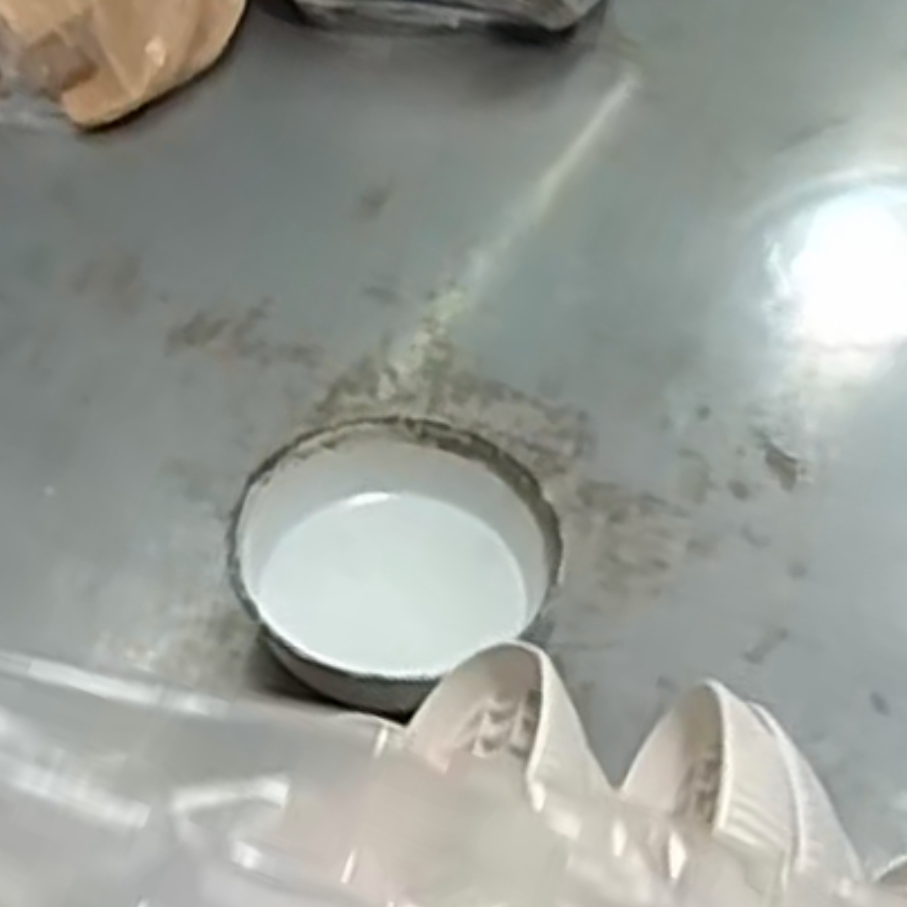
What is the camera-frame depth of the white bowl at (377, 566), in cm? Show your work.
Edge pixels: (229, 566), (561, 566)
Actual span parallel to the image plane: about 15.8 cm
Apparent span = 561 - 229 = 332 px
Focal length: about 1510 px
Distance = focal length * actual span / apparent span = 1510 * 15.8 / 332 = 71.9 cm
